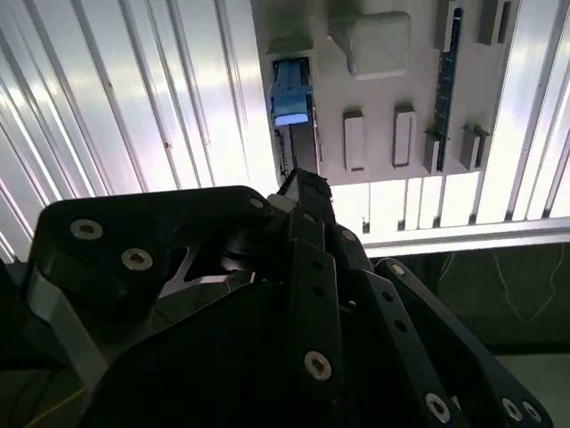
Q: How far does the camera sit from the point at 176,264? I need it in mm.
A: 96
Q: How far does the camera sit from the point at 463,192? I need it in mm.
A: 380
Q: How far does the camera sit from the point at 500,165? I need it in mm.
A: 362
